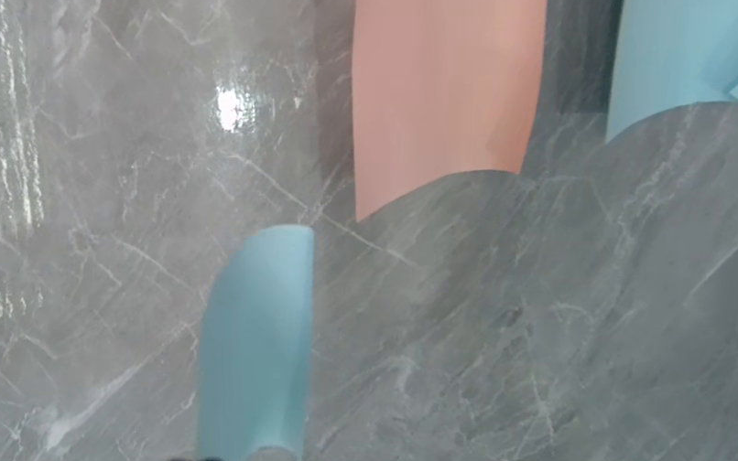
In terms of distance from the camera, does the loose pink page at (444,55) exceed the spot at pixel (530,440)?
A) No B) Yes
A)
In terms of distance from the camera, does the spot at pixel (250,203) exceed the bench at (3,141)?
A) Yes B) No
A)
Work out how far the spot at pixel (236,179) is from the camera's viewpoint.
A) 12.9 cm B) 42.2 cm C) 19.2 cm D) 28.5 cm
C)
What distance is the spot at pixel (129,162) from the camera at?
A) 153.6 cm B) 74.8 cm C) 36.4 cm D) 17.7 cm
D)
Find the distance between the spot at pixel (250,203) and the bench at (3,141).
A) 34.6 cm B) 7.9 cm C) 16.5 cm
B)
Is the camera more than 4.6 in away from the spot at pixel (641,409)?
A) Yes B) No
A)
